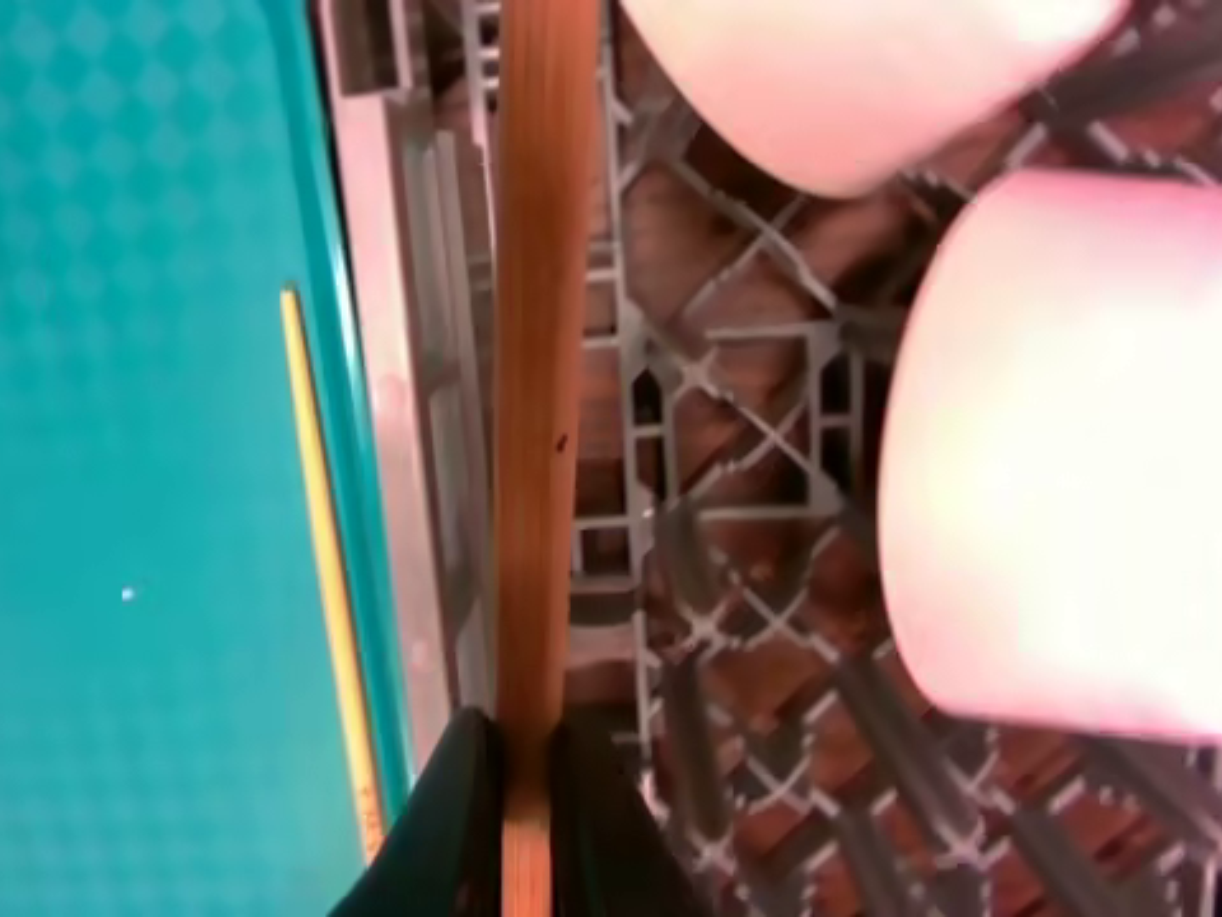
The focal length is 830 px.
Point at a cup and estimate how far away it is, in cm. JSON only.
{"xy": [1103, 459], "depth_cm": 13.3}
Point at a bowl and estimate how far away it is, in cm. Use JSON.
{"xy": [864, 75], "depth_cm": 13.6}
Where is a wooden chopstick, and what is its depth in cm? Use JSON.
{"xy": [543, 383], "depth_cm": 7.8}
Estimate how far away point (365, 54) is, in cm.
14.7
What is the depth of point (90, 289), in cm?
26.0
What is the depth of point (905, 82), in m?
0.137
